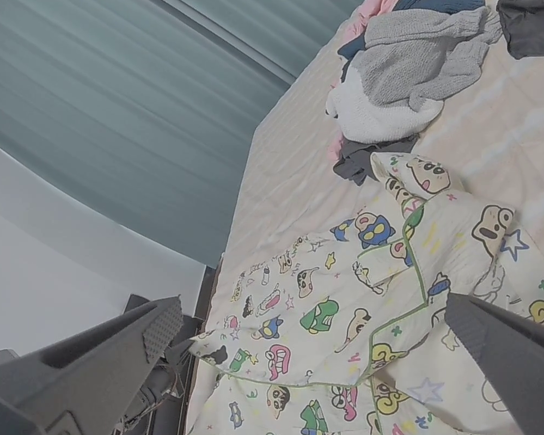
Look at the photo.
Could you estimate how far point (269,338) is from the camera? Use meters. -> About 0.408m
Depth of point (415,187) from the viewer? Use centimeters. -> About 21.7cm
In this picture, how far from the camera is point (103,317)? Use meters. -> About 1.933m
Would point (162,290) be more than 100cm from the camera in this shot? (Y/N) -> Y
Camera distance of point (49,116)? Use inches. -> About 59.4in
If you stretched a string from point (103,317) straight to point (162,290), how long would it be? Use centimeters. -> About 50.1cm
